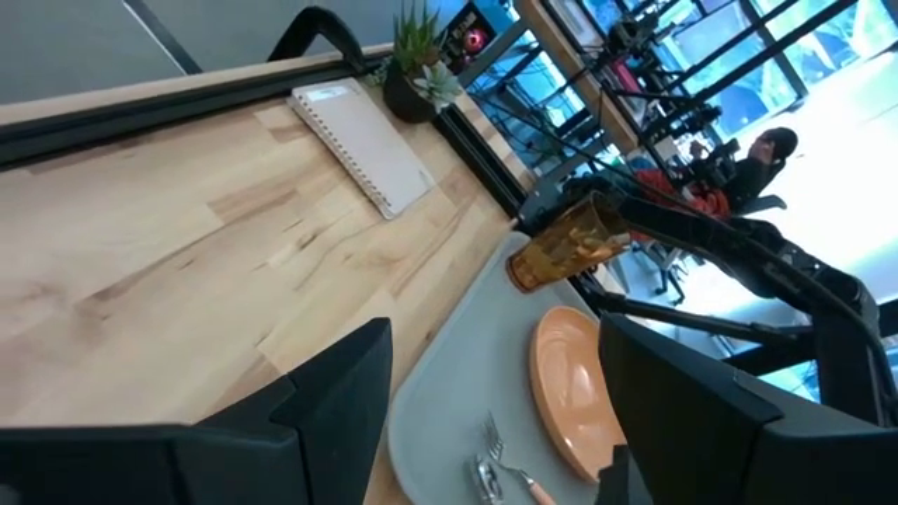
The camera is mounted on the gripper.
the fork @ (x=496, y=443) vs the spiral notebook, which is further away The spiral notebook
